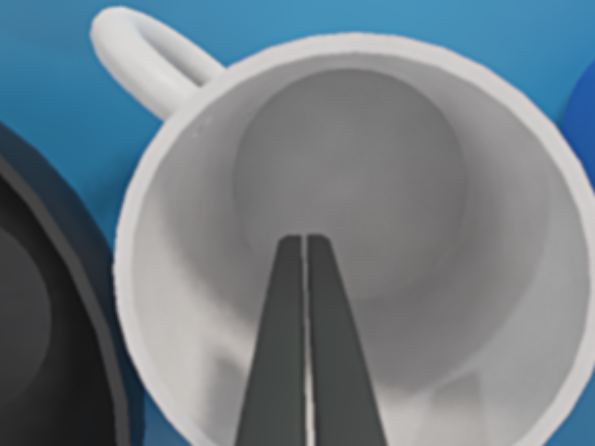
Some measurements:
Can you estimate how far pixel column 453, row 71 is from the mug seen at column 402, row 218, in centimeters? Around 11 centimeters
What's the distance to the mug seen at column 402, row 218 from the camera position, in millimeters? Around 206 millimeters
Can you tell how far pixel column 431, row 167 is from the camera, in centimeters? Around 20 centimeters
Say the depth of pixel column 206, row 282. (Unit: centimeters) Around 16 centimeters
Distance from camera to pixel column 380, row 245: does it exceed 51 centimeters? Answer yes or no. No
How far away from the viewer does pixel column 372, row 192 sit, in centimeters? Around 21 centimeters
